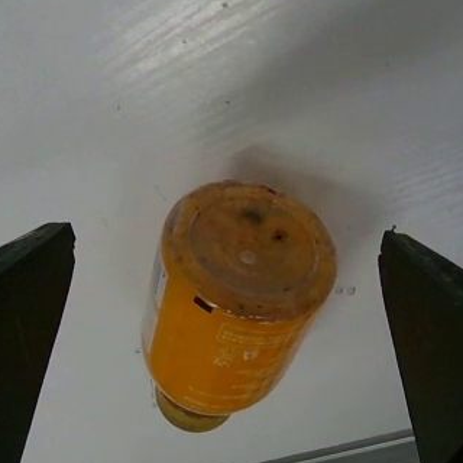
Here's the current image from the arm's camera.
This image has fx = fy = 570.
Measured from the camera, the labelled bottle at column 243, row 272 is 0.19 m away.
